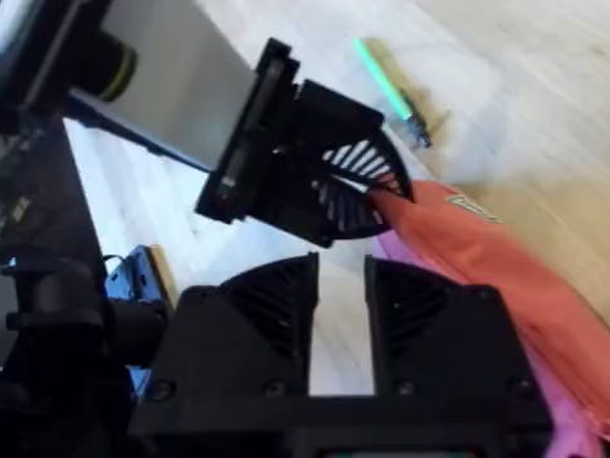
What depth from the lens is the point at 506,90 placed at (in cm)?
35.4

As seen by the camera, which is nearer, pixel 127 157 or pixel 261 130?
pixel 261 130

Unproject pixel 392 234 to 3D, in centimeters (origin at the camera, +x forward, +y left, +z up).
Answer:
(29.2, -5.5, -0.4)

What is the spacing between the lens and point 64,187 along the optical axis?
256.7 cm

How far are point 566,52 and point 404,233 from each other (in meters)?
0.202

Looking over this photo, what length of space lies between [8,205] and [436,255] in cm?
316.5

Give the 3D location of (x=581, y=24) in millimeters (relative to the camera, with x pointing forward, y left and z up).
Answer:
(334, -208, 154)

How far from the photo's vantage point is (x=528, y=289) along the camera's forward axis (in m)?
0.252

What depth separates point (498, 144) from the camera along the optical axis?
346 mm

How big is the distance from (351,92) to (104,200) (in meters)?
0.367

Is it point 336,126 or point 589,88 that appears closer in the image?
point 336,126

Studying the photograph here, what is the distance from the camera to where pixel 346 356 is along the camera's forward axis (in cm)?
37.4

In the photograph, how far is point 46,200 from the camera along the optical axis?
8.658 feet

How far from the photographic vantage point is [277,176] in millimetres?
264

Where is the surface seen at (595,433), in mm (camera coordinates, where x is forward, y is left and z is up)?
(221, -144, -101)

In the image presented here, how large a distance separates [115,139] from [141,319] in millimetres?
294

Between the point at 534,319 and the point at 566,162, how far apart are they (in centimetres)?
13.5

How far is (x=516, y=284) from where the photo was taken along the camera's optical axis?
254 millimetres

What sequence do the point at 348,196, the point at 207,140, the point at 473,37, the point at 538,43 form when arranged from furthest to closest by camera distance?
1. the point at 473,37
2. the point at 538,43
3. the point at 348,196
4. the point at 207,140

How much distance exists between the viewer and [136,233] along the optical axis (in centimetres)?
56.8

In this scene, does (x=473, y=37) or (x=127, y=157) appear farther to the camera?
(x=127, y=157)

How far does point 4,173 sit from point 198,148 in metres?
3.301

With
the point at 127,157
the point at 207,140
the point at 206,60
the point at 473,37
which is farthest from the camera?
the point at 127,157
